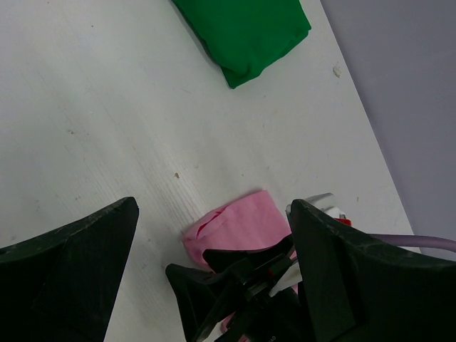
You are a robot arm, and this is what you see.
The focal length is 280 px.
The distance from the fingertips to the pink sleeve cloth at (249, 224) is 9.6 inches.
